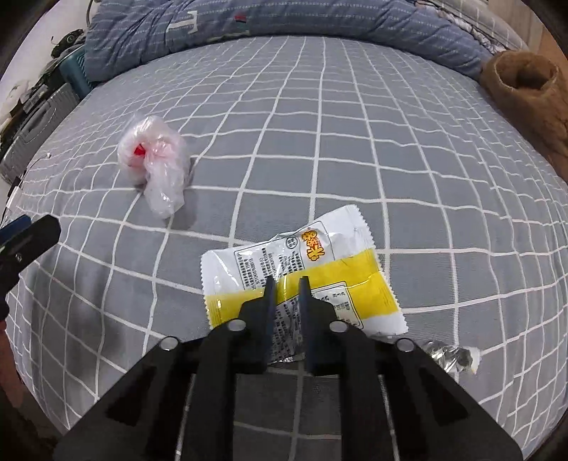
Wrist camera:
<question>Estimate how far from the lens the surface at column 273, row 188 is. [mm] Leave out the unit.</question>
<answer>149</answer>
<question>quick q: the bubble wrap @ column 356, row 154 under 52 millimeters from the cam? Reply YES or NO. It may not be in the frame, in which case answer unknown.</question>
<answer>unknown</answer>
<question>how far apart the surface at column 456, row 286 and the thin snack wrapper @ column 319, row 255
[mm] Leave out the unit. It may not be in the frame, in which case answer unknown.</question>
<answer>95</answer>
